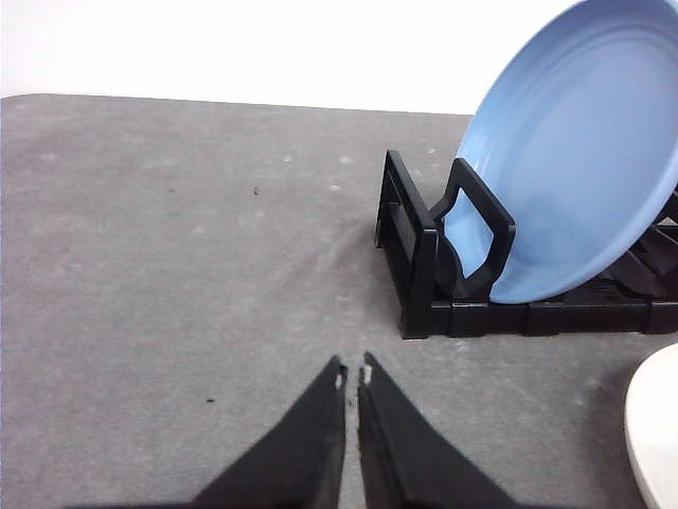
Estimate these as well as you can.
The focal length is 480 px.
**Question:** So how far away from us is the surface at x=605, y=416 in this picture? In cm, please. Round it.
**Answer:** 26 centimetres.

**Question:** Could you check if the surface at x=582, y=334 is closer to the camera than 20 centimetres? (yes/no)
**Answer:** No.

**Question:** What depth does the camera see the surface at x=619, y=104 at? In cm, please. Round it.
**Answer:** 28 centimetres.

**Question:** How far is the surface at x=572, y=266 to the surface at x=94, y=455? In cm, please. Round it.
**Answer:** 26 centimetres.

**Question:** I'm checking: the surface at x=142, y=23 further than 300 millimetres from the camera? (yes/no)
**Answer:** Yes.

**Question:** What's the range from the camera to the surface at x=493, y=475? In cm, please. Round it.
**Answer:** 23 centimetres.

